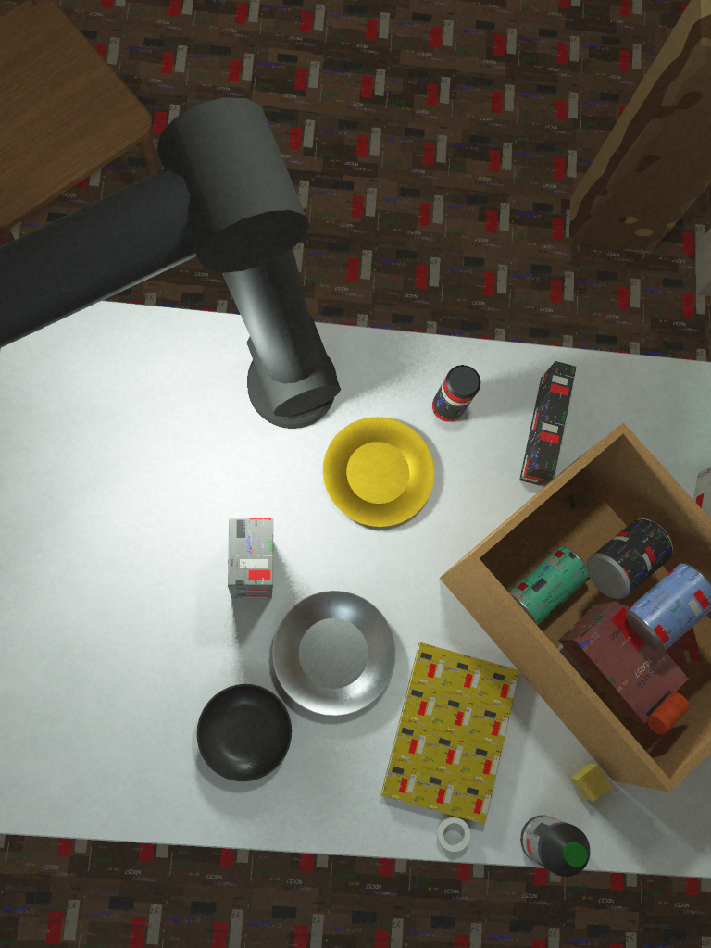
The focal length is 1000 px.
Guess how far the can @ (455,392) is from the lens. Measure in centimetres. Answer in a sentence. Relative to the camera, the can @ (455,392) sits at a depth of 149 cm.
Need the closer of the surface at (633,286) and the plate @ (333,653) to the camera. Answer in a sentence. The nearer to the camera, of the surface at (633,286) and the plate @ (333,653), is the plate @ (333,653).
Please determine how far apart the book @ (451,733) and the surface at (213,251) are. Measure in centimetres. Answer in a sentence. The direct distance between the book @ (451,733) and the surface at (213,251) works out to 87 cm.
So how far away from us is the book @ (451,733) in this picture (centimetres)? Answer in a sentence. The book @ (451,733) is at a depth of 149 cm.
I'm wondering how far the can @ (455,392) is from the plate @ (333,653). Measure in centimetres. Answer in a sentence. The 3D distance between the plate @ (333,653) and the can @ (455,392) comes to 43 cm.
